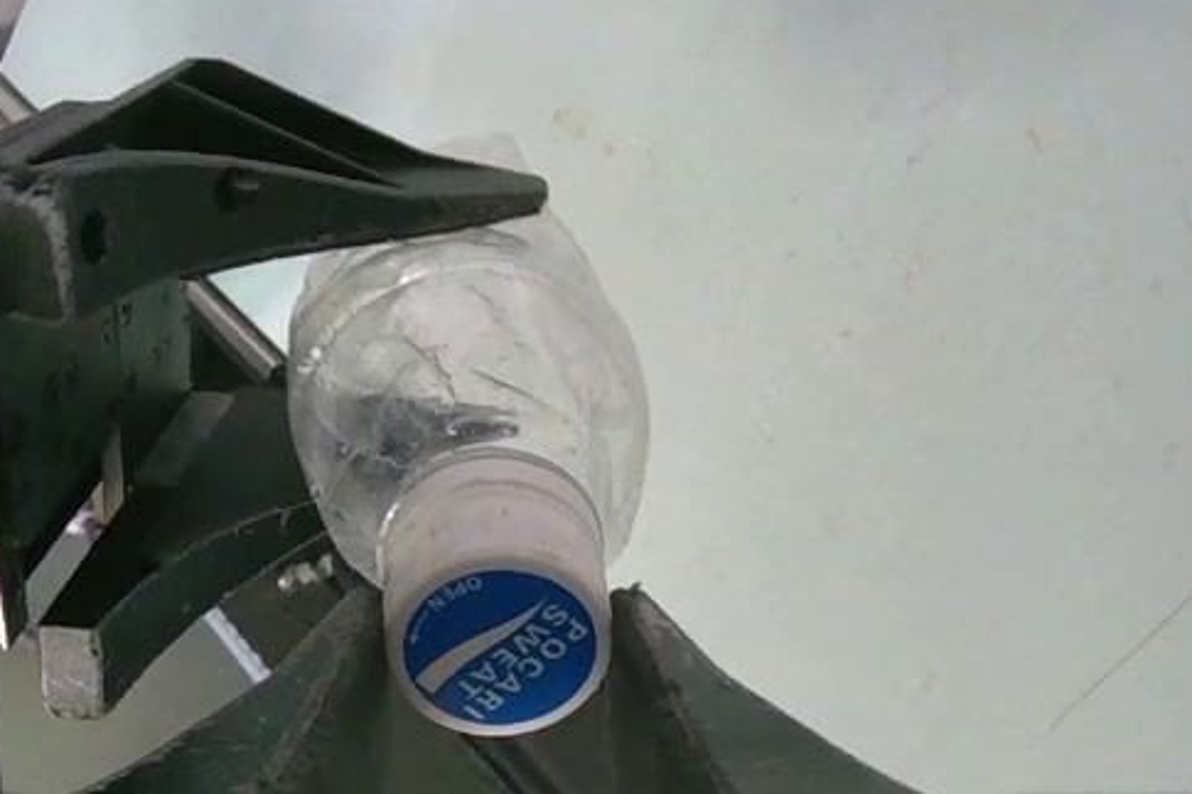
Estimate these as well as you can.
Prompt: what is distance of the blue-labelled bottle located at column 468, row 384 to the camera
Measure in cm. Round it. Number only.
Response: 17

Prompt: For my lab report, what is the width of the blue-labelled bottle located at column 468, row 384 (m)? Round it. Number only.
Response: 0.06

